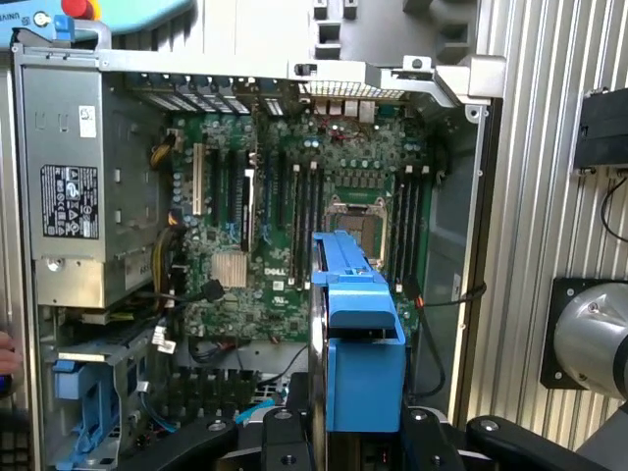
Straight-line distance, point <149, 301> to point <189, 89>, in centimeters? -> 26.3 centimetres
Can you tell how far point <65, 359> is from the camera, in centimeters? -> 37.4 centimetres
how much further back is point <529, 334> compared to point <189, 89>
Answer in centimeters. -> 17.3 centimetres
Do you think point <122, 433> or point <395, 173> is closer to the camera? -> point <122, 433>
Can you tell how far point <524, 147> is from the camera, in centimeters? -> 49.9 centimetres
How far is point <65, 359> from point <395, 173>, in centimeters? -> 41.4 centimetres
